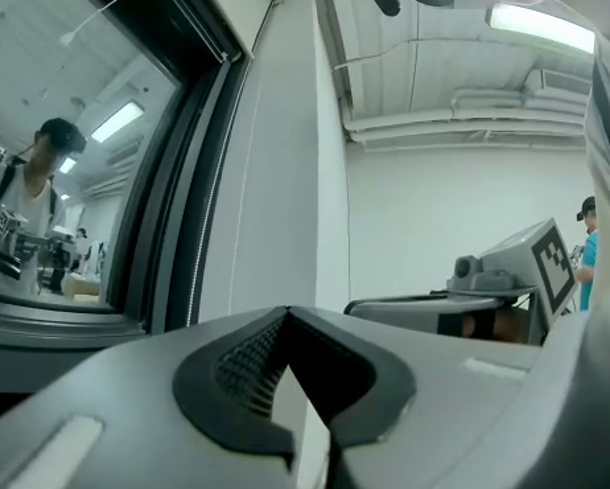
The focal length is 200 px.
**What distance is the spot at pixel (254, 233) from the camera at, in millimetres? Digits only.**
356

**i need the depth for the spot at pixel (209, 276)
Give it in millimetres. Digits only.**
367

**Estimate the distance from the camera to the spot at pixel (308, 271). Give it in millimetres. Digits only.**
312

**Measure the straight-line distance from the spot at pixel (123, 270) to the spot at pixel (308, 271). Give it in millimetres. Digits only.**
374

